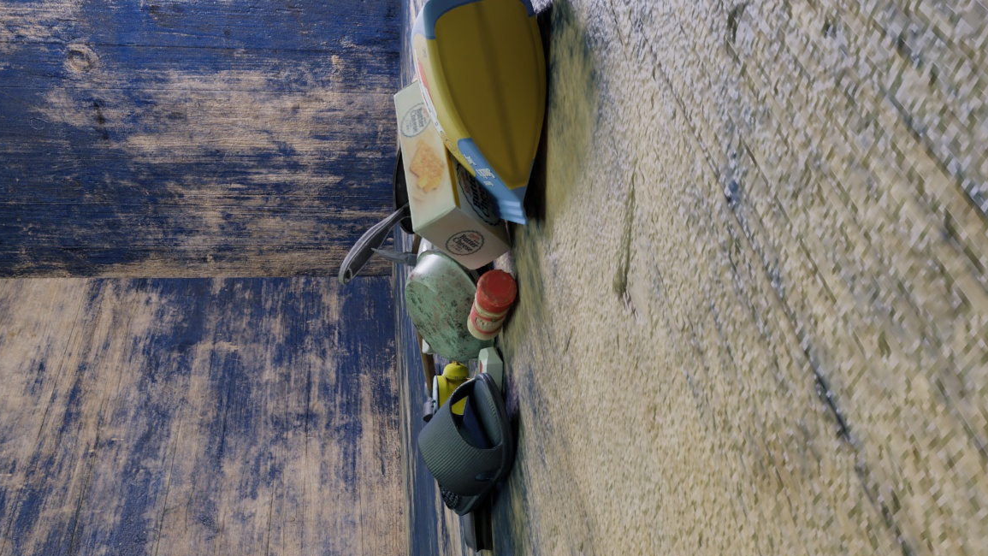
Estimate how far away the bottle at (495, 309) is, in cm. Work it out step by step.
Opposite edges: (505, 271), (475, 338)
Real size across the view ≈ 8.0 cm
Size in the image = √((505 − 475)² + (338 − 271)²) = 73 px
Focal length ≈ 780 px
Depth = focal length × real size ÷ size in the image = 780 × 8.0 ÷ 73 = 85.5 cm
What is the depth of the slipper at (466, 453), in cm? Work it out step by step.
Opposite edges: (487, 374), (459, 515)
Real size across the view ≈ 16.7 cm
Size in the image = √((487 − 459)² + (515 − 374)²) = 144 px
Depth = focal length × real size ÷ size in the image = 780 × 16.7 ÷ 144 = 90.5 cm
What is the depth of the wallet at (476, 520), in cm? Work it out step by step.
Opposite edges: (487, 495), (489, 550)
Real size across the view ≈ 7.3 cm
Size in the image = √((489 − 487)² + (550 − 495)²) = 55 px
Depth = focal length × real size ÷ size in the image = 780 × 7.3 ÷ 55 = 103.5 cm
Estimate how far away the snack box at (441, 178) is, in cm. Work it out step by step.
Opposite edges: (394, 96), (498, 258)
Real size across the view ≈ 21.5 cm
Size in the image = √((498 − 394)² + (258 − 96)²) = 193 px
Depth = focal length × real size ÷ size in the image = 780 × 21.5 ÷ 193 = 86.9 cm
